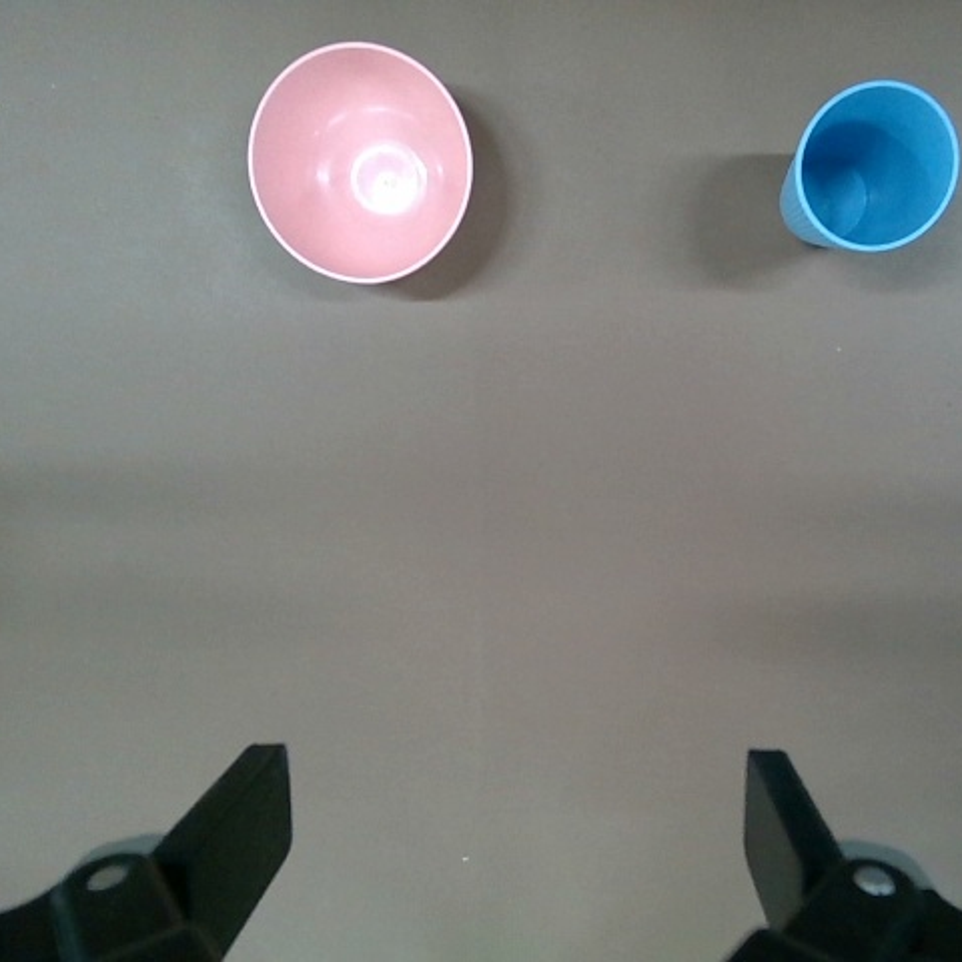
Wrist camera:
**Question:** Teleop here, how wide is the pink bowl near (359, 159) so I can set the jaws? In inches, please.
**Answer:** That'd be about 5.3 inches.

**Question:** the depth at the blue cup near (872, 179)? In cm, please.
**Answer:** 47.8 centimeters from the camera.

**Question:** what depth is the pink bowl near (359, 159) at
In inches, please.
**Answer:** 19.8 inches.

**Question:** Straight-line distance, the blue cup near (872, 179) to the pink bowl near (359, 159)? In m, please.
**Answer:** 0.326 meters or so.

